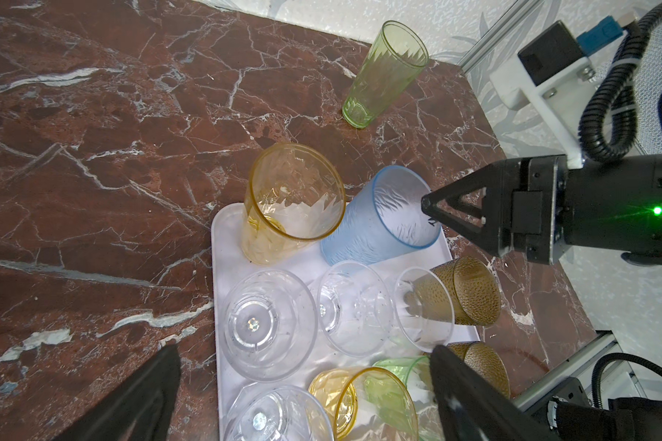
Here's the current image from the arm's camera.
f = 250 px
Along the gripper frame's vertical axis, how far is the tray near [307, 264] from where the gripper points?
down 0.112 metres
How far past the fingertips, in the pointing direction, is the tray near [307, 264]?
about 0.212 metres
